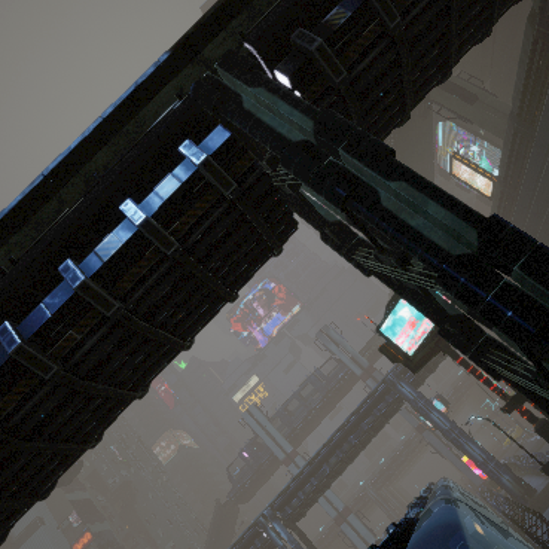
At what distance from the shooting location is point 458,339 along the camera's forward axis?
787 centimetres

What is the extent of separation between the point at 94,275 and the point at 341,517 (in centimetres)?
5413

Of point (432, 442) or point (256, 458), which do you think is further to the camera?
point (256, 458)

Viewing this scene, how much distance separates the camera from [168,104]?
840cm

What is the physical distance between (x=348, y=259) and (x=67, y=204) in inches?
198

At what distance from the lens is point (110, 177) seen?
7935 millimetres

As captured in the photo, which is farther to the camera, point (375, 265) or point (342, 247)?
point (342, 247)

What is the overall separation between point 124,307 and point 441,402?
1465 inches

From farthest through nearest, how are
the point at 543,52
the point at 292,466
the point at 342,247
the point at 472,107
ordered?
the point at 292,466 > the point at 472,107 > the point at 543,52 > the point at 342,247

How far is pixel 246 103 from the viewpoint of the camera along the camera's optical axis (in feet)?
25.9

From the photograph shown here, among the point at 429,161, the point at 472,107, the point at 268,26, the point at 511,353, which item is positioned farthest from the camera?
the point at 429,161

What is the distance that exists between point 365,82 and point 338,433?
98.2ft

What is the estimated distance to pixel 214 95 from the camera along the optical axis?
26.6 ft

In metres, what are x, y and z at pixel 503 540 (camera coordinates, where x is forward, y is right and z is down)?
(9.63, 4.93, 5.73)

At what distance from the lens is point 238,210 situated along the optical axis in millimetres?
8144

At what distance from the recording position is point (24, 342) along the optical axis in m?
7.50

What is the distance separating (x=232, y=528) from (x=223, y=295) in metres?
62.4

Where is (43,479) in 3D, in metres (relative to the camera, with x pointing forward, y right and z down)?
(9.22, -4.32, 3.89)

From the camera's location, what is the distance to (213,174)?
7718 millimetres

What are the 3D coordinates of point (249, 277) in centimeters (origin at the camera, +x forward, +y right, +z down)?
(1002, -50, 8)

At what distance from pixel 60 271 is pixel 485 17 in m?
9.65

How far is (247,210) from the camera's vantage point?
8140 millimetres

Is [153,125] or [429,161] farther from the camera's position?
[429,161]
